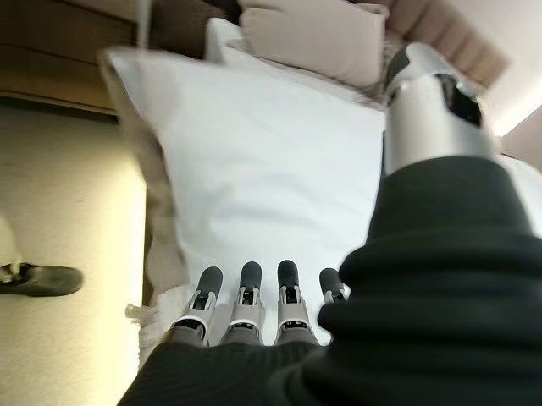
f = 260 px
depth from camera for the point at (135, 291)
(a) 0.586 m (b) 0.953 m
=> (a) 0.586 m
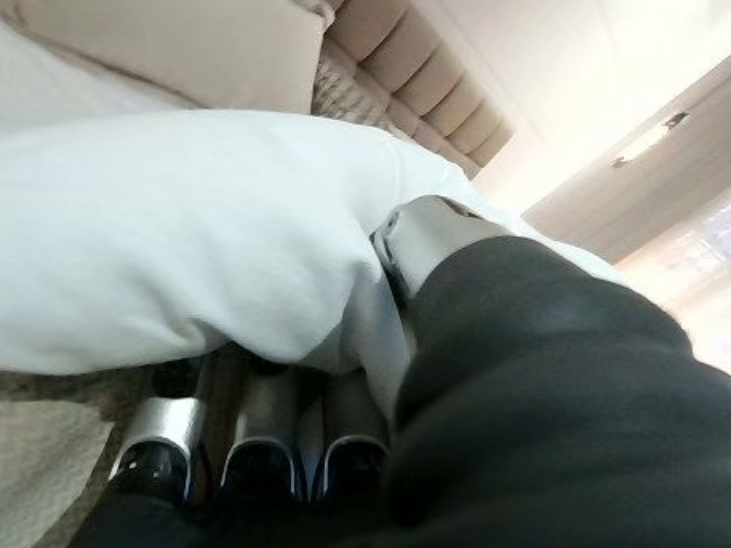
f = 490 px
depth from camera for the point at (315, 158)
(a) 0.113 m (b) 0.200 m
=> (a) 0.113 m
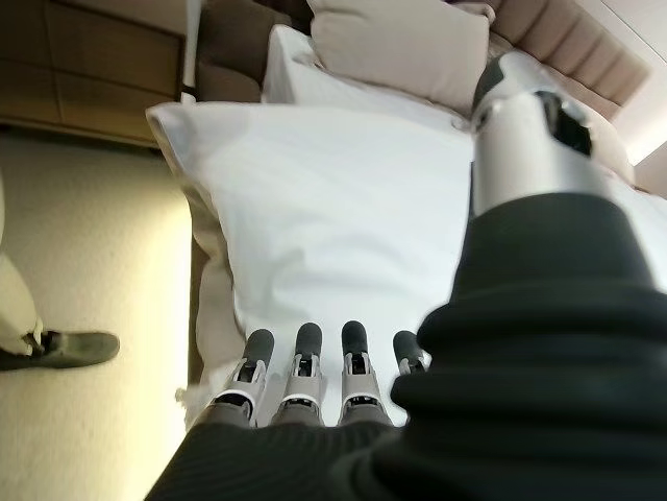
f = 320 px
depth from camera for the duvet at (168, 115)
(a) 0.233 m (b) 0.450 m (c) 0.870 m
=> (b) 0.450 m
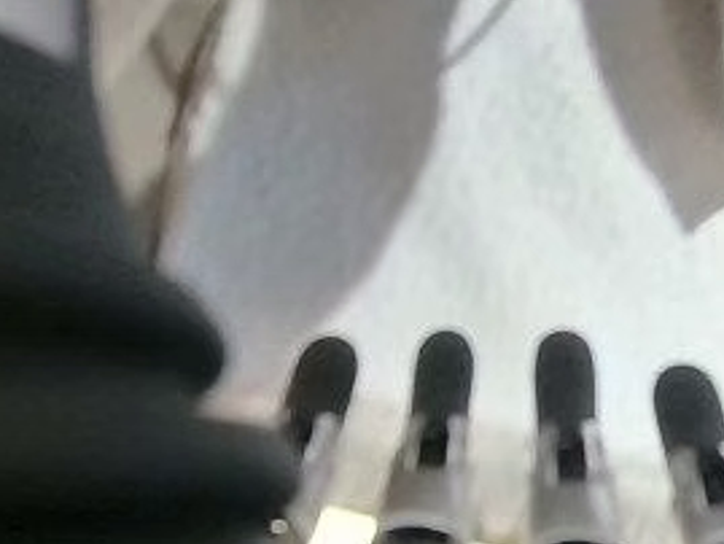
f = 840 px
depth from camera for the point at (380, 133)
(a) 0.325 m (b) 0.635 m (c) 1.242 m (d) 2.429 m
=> (a) 0.325 m
